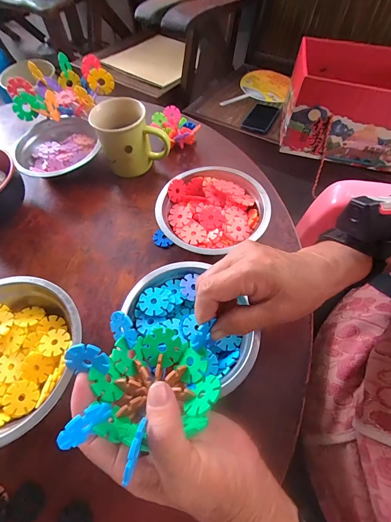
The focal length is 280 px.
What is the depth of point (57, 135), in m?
0.452
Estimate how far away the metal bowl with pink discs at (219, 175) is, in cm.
38.6
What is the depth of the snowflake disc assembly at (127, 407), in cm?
19.8
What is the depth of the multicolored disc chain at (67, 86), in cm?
49.8
